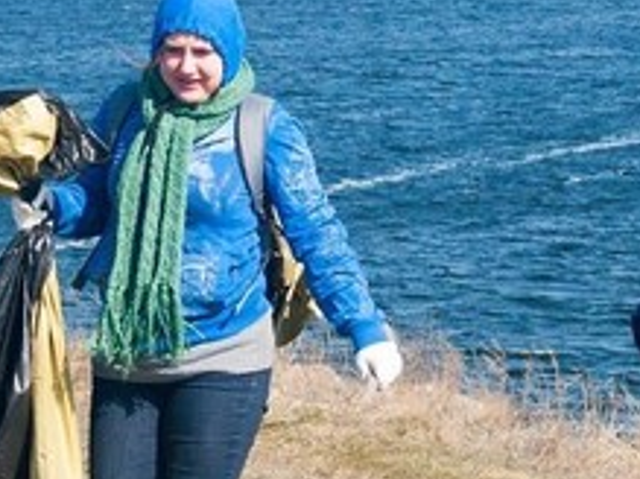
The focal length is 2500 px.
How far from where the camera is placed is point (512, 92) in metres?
41.7

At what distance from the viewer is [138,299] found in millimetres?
5360

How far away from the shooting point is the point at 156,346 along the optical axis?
5358 millimetres

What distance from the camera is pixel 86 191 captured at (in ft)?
18.4

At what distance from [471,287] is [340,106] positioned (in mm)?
16344

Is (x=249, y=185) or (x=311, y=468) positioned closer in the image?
(x=249, y=185)

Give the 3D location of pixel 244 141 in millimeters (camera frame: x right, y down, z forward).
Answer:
(-166, -214, 5448)

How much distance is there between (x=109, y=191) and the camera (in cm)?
557

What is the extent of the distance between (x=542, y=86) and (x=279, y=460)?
34308mm

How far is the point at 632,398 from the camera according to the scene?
54.9 feet

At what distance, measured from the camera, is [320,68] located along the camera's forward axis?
4612cm

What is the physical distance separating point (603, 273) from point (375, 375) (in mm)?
18444

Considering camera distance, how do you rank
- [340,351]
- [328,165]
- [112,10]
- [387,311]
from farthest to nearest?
1. [112,10]
2. [328,165]
3. [387,311]
4. [340,351]

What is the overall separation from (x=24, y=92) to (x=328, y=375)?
251 inches

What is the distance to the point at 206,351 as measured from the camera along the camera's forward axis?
5.40 m

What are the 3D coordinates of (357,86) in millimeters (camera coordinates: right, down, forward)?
(645, -2605, 42441)

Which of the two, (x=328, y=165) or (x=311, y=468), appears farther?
(x=328, y=165)

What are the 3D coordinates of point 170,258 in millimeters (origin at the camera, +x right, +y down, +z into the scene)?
(-320, 41, 5369)

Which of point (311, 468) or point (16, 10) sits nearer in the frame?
point (311, 468)

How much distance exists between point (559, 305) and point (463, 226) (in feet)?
15.4

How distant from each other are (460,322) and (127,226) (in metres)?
15.7

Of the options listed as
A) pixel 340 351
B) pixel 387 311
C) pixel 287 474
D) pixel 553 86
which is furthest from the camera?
pixel 553 86

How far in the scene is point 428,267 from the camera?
23.9 m
